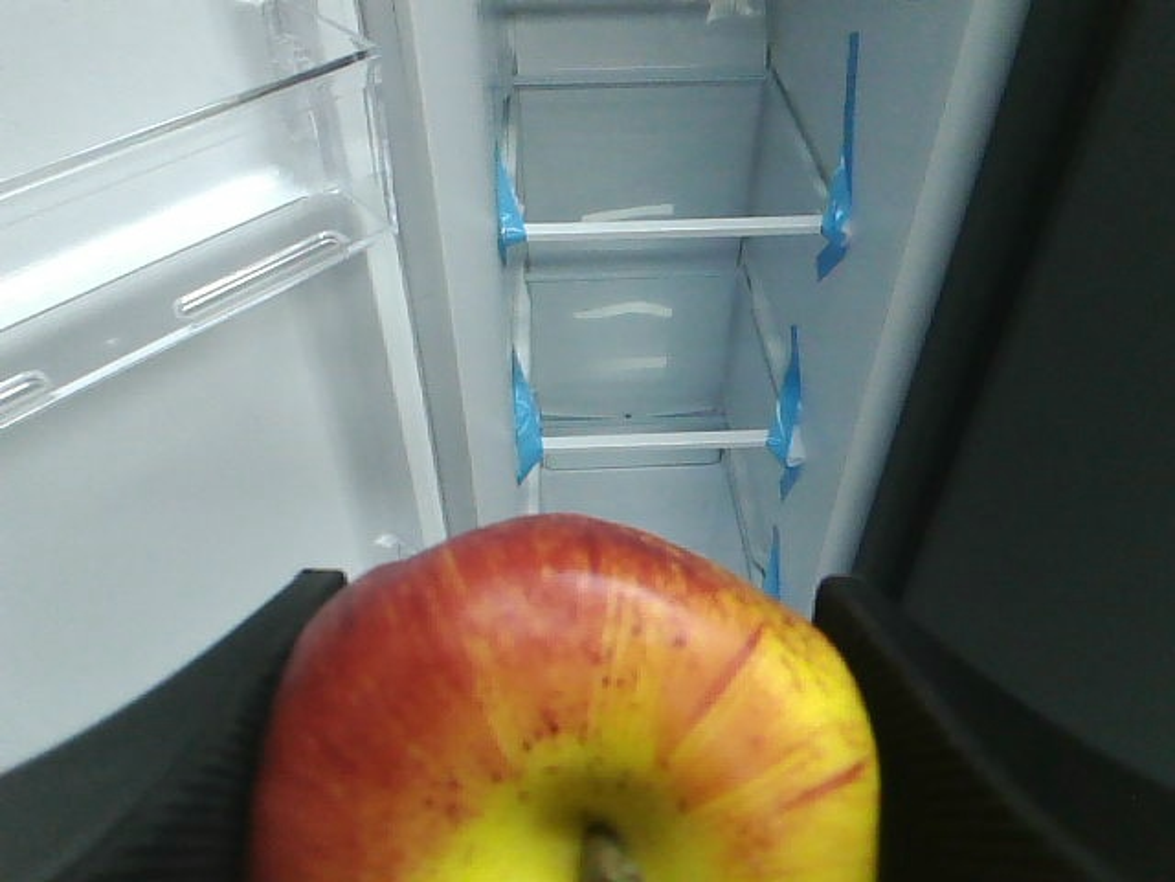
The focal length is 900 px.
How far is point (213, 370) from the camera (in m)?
0.478
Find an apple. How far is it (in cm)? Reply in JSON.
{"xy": [570, 735], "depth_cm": 8.6}
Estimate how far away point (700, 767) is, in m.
0.087
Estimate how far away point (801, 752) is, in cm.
8.8
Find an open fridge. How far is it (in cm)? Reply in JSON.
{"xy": [634, 350], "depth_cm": 128.8}
